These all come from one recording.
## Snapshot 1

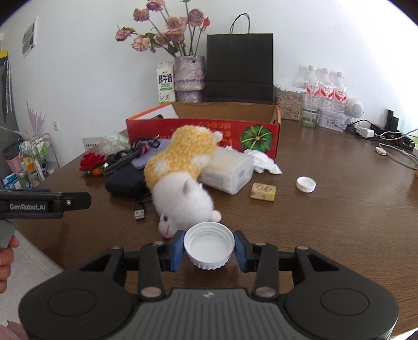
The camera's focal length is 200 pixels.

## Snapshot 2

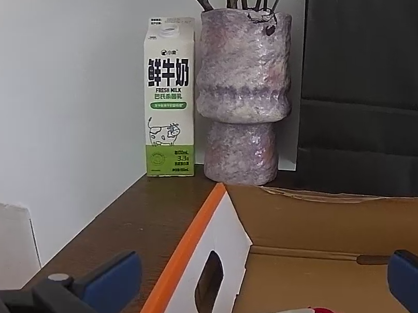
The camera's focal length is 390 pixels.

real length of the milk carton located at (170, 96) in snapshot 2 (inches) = 9.2
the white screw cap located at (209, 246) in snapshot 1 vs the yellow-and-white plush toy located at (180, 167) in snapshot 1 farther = yellow-and-white plush toy
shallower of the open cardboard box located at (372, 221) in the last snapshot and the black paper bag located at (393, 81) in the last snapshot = open cardboard box
